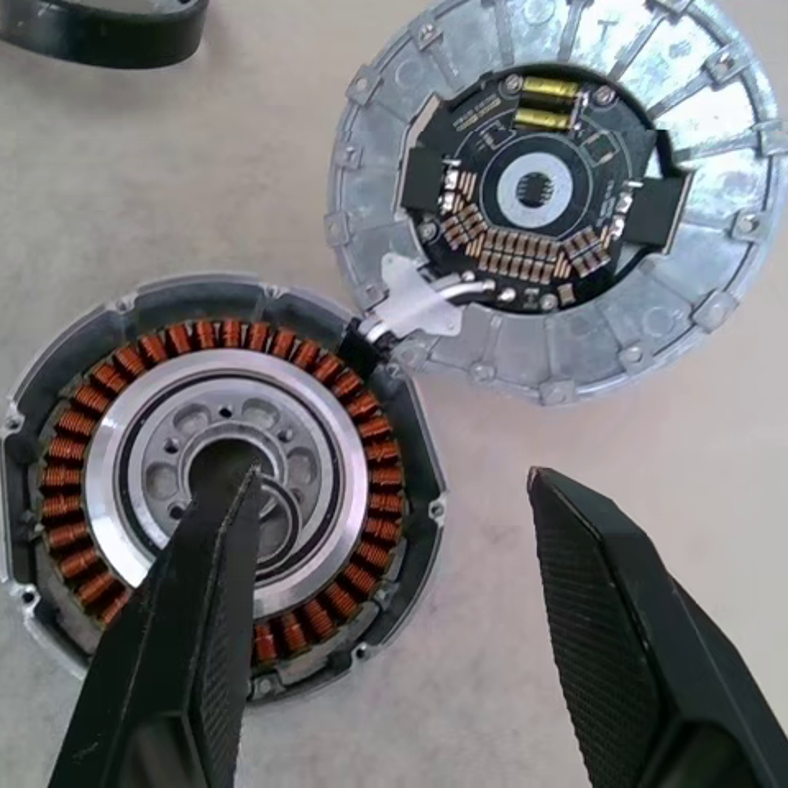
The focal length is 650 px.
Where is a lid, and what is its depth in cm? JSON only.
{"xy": [558, 181], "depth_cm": 14.1}
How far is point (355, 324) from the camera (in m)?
0.15
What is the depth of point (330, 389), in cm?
15.2
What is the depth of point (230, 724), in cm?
7.1
